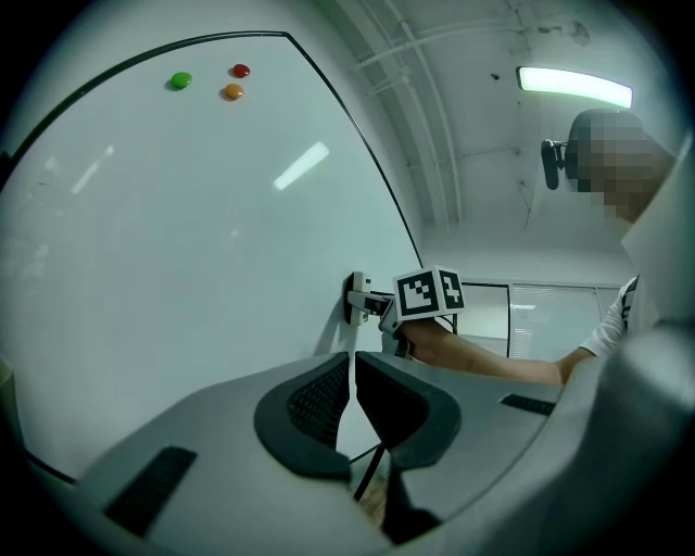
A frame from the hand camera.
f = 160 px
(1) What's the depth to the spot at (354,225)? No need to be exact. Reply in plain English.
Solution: I'd estimate 364 mm.
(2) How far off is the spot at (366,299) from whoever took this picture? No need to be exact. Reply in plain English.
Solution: The camera is 279 mm from the spot at (366,299).
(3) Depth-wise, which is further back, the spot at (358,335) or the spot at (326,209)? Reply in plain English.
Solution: It's the spot at (358,335).
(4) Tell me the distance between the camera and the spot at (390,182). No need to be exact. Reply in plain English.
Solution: It's roughly 1499 mm from the lens.
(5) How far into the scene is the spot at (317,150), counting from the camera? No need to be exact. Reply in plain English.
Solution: The camera is 266 mm from the spot at (317,150).
